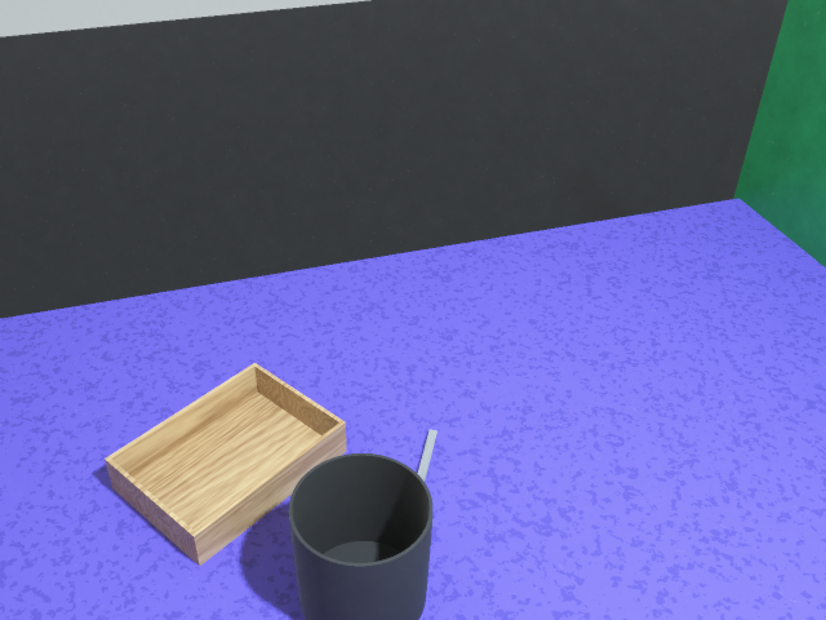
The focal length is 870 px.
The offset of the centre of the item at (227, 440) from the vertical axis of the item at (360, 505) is 8.1 inches.
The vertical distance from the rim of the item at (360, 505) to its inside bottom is 4.6 inches.
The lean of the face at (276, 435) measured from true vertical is 90 deg.
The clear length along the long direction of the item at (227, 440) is 7.6 inches.
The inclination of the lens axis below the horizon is 37 deg.
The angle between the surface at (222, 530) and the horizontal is 90 deg.
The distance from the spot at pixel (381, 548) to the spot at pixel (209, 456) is 8.6 inches.
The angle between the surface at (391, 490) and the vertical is 1 deg.
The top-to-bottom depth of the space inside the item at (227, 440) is 1.5 inches.
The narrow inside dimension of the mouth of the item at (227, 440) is 5.3 inches.
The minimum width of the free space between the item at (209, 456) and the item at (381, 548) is 2.9 inches.
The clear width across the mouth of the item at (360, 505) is 4.5 inches.
